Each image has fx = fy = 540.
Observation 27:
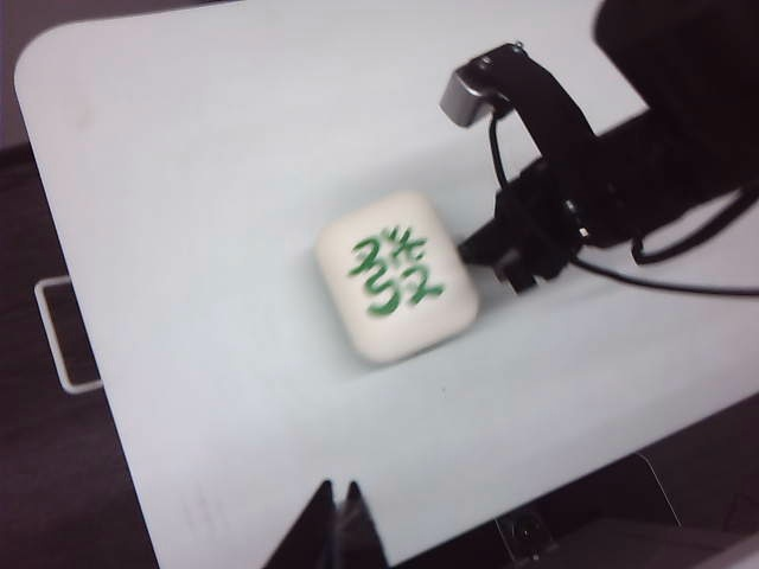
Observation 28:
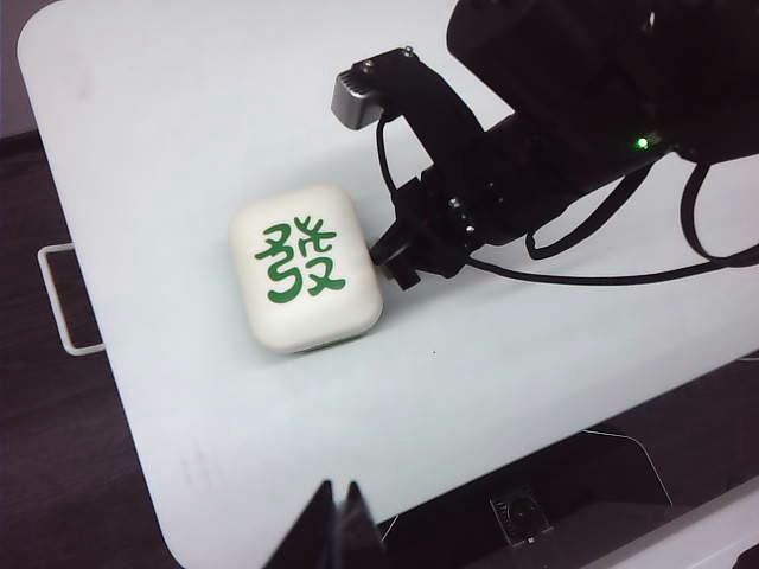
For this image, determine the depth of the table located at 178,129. Somewhere near 42.2 cm.
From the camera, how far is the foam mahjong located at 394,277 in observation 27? The foam mahjong located at 394,277 in observation 27 sits about 33.4 cm away.
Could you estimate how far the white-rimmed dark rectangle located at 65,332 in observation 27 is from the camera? 39.3 cm, roughly.
